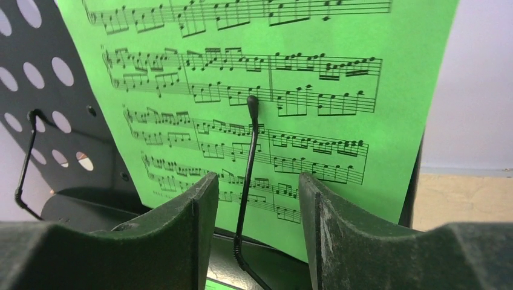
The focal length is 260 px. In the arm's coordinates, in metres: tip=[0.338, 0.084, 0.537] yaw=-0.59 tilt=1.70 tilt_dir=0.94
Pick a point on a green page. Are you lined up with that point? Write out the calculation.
Green page: at (336, 60)
Spot straight below the gripper: (279, 214)
Offset right in the image ≈ 0.053 m
Offset up in the image ≈ 0.013 m
Image right, in the arm's axes = (cos(yaw), sin(yaw)) = (cos(-0.59), sin(-0.59)) = (0.831, -0.556)
Image up, in the arm's axes = (-sin(yaw), cos(yaw)) = (0.556, 0.831)
Move = offset right × image right + offset up × image up = 0.053 × (0.831, -0.556) + 0.013 × (0.556, 0.831) = (0.051, -0.019) m
New position = tip + move = (0.338, 0.084) + (0.051, -0.019) = (0.389, 0.065) m
Distance to move = √(0.051² + (-0.019)²) = 0.054 m
Lined up (within 0.02 m)? 0.054 ≥ 0.02, so no
